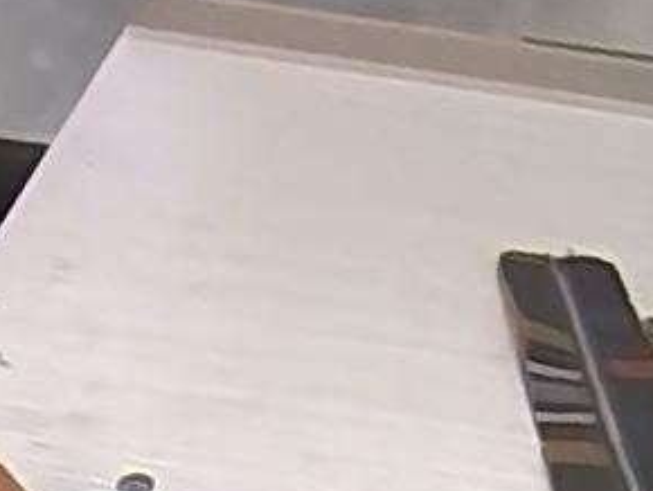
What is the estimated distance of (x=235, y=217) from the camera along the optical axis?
618 millimetres

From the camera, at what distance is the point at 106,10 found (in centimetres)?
103.4

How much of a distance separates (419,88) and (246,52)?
105 millimetres

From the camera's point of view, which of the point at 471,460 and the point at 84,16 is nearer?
the point at 471,460

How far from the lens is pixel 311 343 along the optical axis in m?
0.548

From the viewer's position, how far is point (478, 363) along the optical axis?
0.540 metres

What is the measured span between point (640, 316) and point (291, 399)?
0.525ft

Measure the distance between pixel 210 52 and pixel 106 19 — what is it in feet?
0.914

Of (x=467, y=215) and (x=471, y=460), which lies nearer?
(x=471, y=460)

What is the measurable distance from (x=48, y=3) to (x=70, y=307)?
1.880ft

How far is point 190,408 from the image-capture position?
19.60 inches

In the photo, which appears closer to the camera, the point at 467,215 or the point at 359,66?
the point at 467,215

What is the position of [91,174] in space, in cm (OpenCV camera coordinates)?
(-10.5, -3.1, 62.6)

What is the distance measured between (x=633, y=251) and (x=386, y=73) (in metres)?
0.192

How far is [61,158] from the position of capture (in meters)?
0.632

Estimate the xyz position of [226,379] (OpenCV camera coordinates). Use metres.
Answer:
(-0.037, 0.050, 0.519)

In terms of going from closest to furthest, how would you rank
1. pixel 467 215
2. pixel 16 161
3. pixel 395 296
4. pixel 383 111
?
pixel 395 296 < pixel 467 215 < pixel 383 111 < pixel 16 161

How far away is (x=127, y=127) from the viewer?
2.230 ft

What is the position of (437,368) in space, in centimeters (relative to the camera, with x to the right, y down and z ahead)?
(4.3, 4.8, 54.0)

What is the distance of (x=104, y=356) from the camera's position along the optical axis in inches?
20.42

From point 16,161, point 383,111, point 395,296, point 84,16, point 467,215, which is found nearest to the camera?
point 395,296

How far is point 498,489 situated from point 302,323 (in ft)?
0.387

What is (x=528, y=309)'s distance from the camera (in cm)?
57.8
